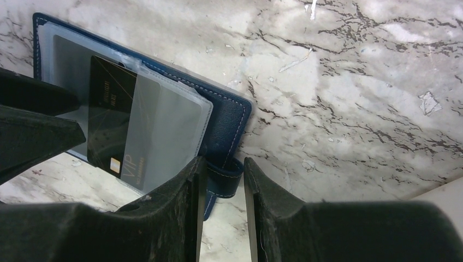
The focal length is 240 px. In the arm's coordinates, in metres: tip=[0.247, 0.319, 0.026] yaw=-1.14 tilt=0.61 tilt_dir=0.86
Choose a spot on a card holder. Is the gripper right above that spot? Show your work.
Card holder: at (232, 110)
Where the gripper would land: (227, 158)
Error right in the picture ~ 0.003 m
Error up in the picture ~ 0.031 m
Picture right, in the arm's axes = (cos(yaw), sin(yaw)) = (cos(-1.14), sin(-1.14)) = (0.418, -0.909)
Picture up, in the arm's axes = (-sin(yaw), cos(yaw)) = (0.909, 0.418)
Move = error right * picture right + error up * picture up = 0.003 * (0.418, -0.909) + 0.031 * (0.909, 0.418) = (0.029, 0.010) m
Goal = tip + move = (0.247, 0.319) + (0.029, 0.010) = (0.276, 0.329) m
Length of the move = sqrt(0.029**2 + 0.010**2) = 0.031 m
Lined up (within 0.02 m)? 0.031 >= 0.02, so no
